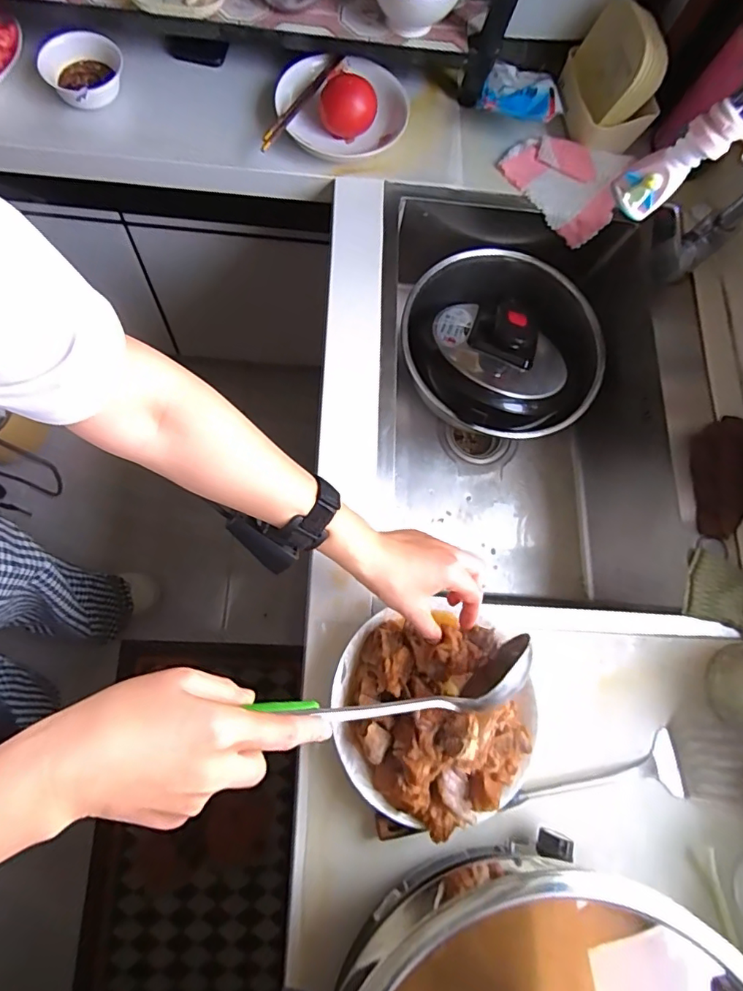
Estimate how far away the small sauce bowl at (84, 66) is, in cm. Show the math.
Opposite edges: (36, 69), (122, 69)
Physical size ≈ 11.9 cm
Size in the image = 122 - 36 = 86 px
Focal length ≈ 510 px
Depth = focal length · physical size / size in the image = 510 · 11.9 / 86 = 70.6 cm
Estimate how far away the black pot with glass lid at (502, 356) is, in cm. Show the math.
Opposite edges: (400, 344), (605, 344)
Physical size ≈ 31.8 cm
Size in the image = 605 - 400 = 205 px
Depth = focal length · physical size / size in the image = 510 · 31.8 / 205 = 79.1 cm
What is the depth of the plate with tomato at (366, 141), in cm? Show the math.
Opposite edges: (274, 106), (409, 106)
Physical size ≈ 19.0 cm
Size in the image = 409 - 274 = 135 px
Depth = focal length · physical size / size in the image = 510 · 19.0 / 135 = 71.8 cm
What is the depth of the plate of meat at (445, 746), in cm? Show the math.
Opposite edges: (437, 608), (436, 841)
Physical size ≈ 21.9 cm
Size in the image = √((437 - 436)² + (841 - 608)²) = 233 px
Depth = focal length · physical size / size in the image = 510 · 21.9 / 233 = 47.9 cm
